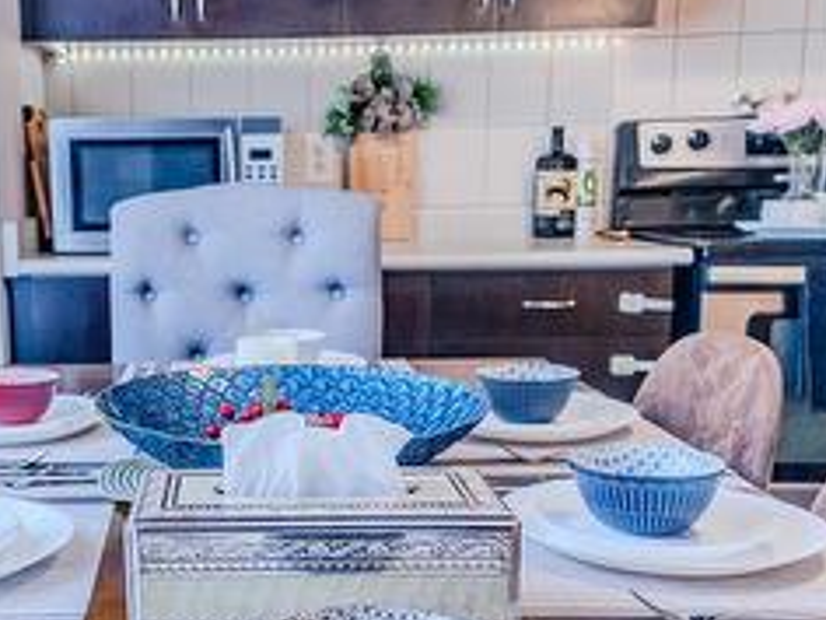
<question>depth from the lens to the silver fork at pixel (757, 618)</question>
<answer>0.944 m</answer>
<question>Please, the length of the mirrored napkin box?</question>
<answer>0.247 m</answer>
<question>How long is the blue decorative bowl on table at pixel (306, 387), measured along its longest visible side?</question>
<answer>0.368 m</answer>
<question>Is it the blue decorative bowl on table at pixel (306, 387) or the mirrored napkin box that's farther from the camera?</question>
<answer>the blue decorative bowl on table</answer>
